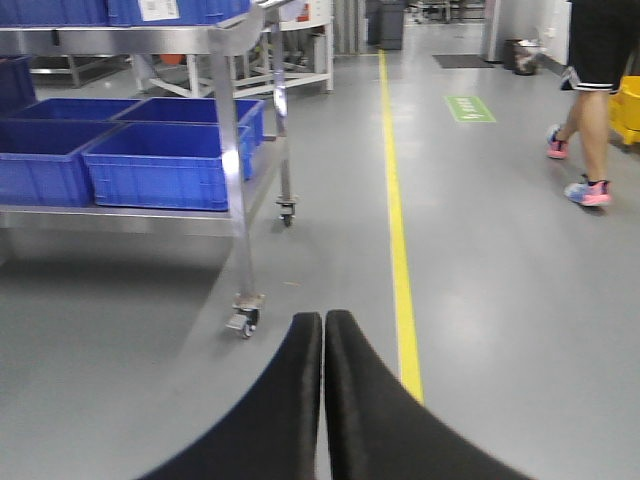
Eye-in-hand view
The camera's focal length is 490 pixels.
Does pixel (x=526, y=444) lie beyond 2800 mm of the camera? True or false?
false

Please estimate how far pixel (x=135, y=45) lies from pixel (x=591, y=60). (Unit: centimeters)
207.3

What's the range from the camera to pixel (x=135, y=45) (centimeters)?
117.8

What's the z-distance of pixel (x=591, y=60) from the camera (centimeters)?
232.5

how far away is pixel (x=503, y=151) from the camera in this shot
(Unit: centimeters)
299.4

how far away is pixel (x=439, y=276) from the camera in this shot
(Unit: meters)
1.811

